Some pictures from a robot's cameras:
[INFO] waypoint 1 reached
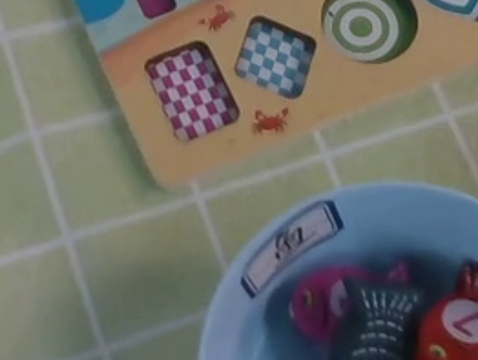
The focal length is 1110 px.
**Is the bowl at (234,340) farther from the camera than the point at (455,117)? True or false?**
false

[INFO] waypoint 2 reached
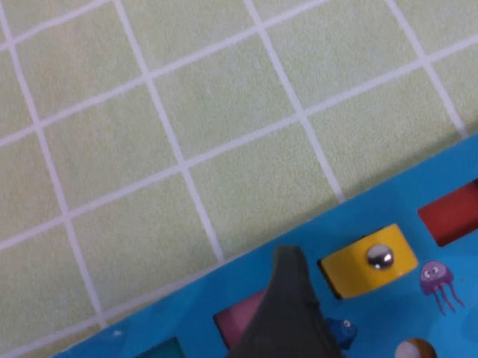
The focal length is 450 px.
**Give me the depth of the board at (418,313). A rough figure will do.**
about 6 inches

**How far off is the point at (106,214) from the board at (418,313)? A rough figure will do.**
about 4 inches

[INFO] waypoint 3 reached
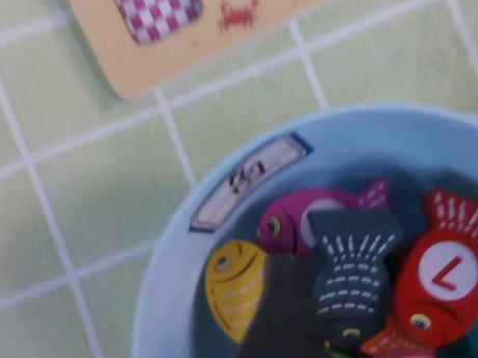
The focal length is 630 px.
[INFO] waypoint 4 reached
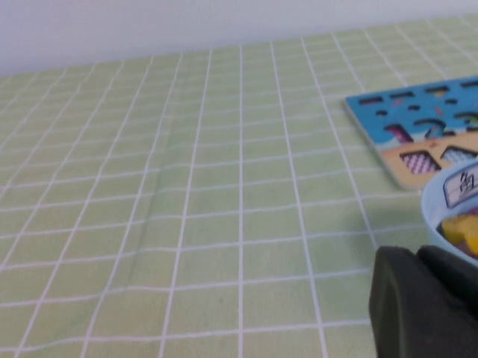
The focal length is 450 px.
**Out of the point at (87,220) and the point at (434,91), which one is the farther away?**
the point at (434,91)

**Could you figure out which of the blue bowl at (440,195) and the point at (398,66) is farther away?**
the point at (398,66)

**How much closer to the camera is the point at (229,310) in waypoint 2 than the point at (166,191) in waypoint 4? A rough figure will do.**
10 inches

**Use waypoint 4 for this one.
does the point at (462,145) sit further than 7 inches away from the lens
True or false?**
true

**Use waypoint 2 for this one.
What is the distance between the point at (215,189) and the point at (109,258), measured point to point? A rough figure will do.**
about 2 inches

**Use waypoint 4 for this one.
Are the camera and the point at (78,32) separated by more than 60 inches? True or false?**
false

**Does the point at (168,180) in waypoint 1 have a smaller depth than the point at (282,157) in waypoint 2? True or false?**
false

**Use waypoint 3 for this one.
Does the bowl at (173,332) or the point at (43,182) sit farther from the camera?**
the point at (43,182)

